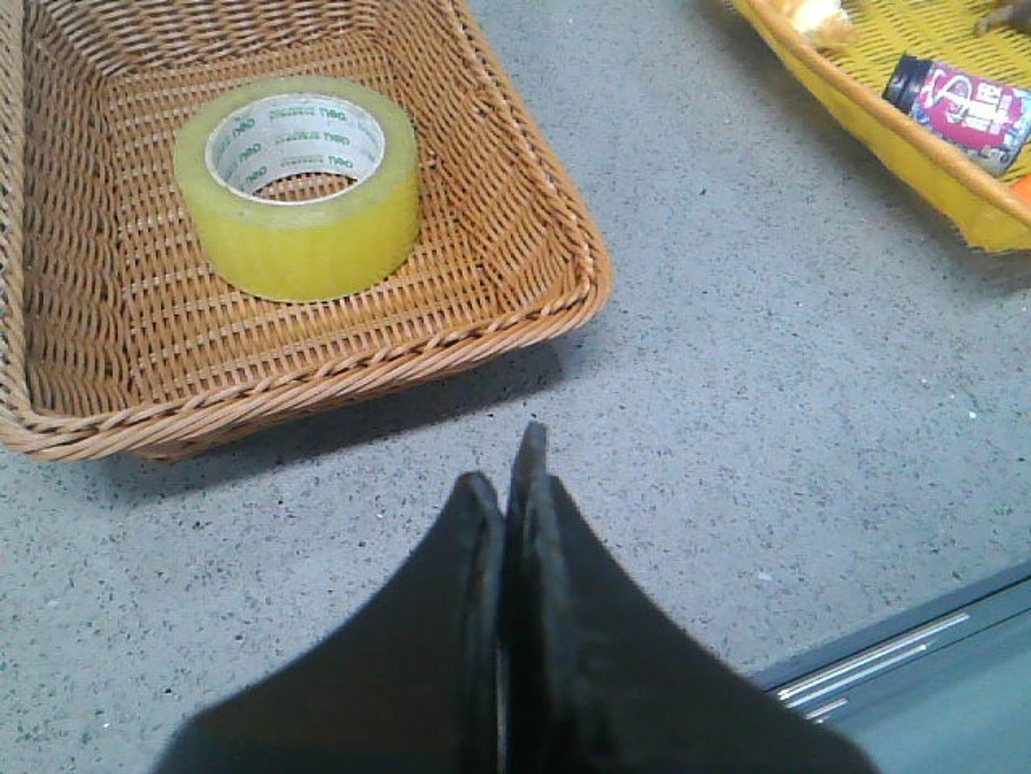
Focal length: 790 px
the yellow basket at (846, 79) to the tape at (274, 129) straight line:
0.299 m
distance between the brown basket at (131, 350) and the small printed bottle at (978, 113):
0.448 m
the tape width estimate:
0.102 m
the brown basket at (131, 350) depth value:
0.361 m
